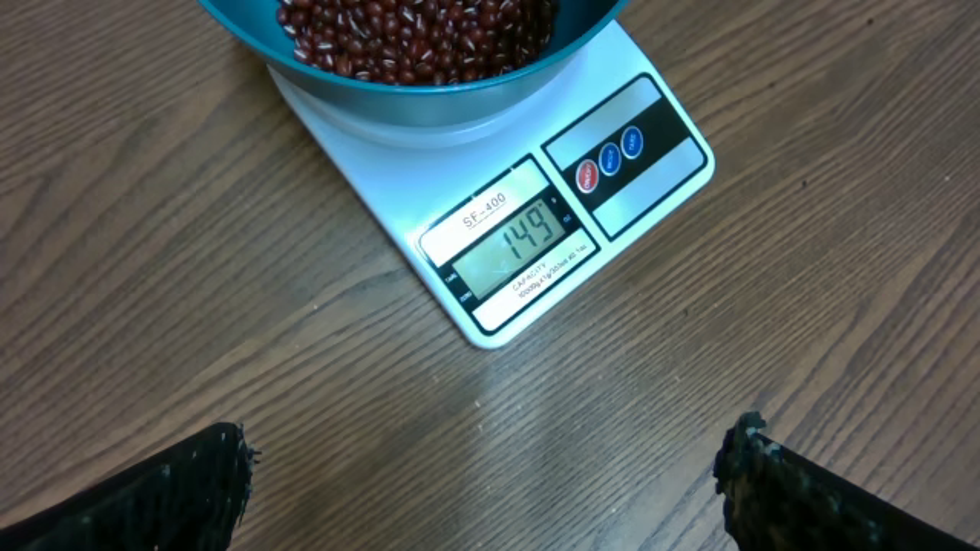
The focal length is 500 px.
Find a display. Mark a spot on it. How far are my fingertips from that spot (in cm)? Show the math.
Where the fingertips would meet: pixel (487, 453), depth: about 9.5 cm
Display: pixel (532, 230), depth: about 22.8 cm
Ahead = object depth - fingertip depth = 22.8 - 9.5 = 13.3 cm
Right of the fingertips: about 1.9 cm
Down from the fingertips: about -5.5 cm
Total distance = sqrt(ahead^2 + right^2 + down^2) = sqrt(13.3^2 + 1.9^2 + (-5.5)^2) = 14.5 cm
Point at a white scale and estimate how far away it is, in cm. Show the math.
Location: (512, 198)
Opposite edges: (377, 217), (623, 31)
Size in the image = sqrt((623 - 377)^2 + (217 - 31)^2) = 308 px
Real size: about 15.1 cm
Distance from the camera = focal length * real size / size in the image = 500 * 15.1 / 308 = 24.5 cm
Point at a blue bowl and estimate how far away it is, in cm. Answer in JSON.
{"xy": [406, 106], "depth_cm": 15.8}
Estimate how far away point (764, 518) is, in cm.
8.3
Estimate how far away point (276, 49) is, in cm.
19.1
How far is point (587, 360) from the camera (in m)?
0.239
